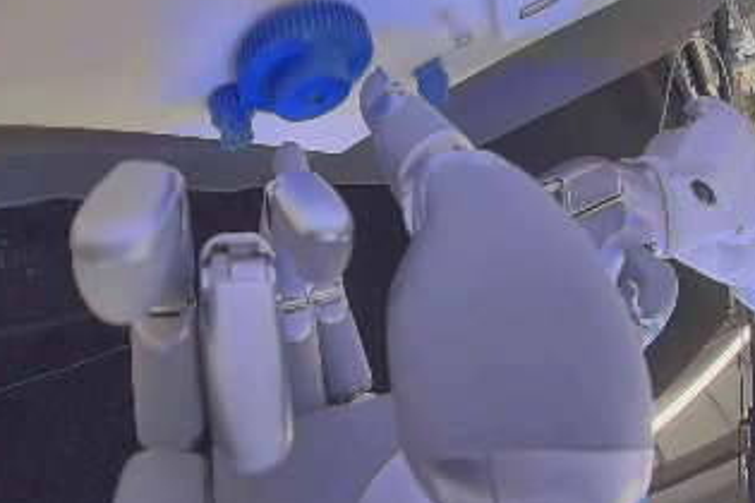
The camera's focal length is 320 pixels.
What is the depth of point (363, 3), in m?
0.124
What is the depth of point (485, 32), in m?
0.182
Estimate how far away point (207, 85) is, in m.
0.127
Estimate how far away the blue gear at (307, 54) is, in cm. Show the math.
Actual size ≈ 5.5 cm
Opposite edges: (253, 109), (353, 9)
Size in pixels = √((353 − 253)² + (109 − 9)²) = 141 px
Depth = focal length × actual size ÷ size in pixels = 320 × 5.5 ÷ 141 = 12.5 cm
